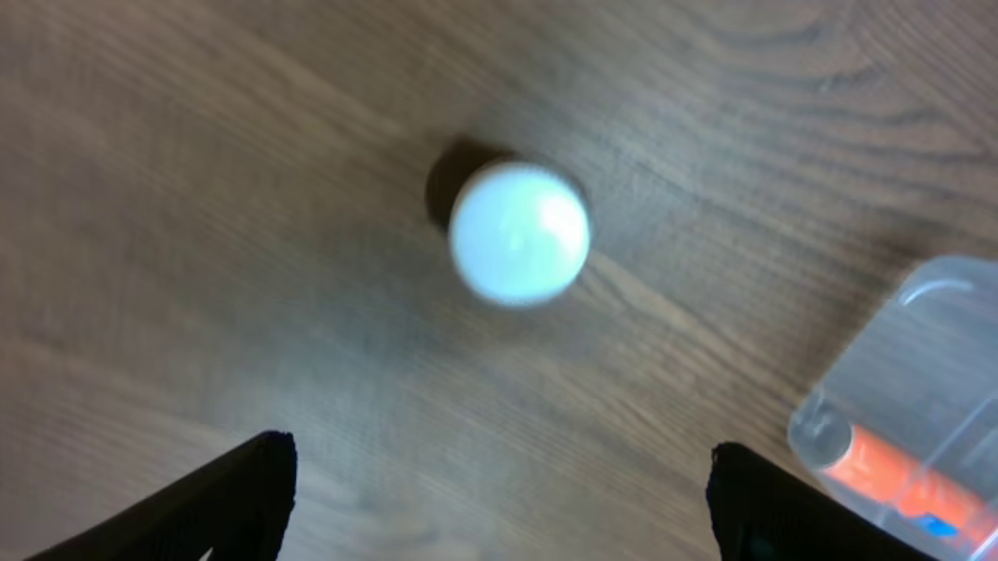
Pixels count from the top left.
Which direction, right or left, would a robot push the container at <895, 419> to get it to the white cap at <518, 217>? left
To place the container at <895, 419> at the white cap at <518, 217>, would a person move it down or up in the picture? up
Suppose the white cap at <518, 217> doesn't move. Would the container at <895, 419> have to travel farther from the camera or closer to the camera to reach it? closer
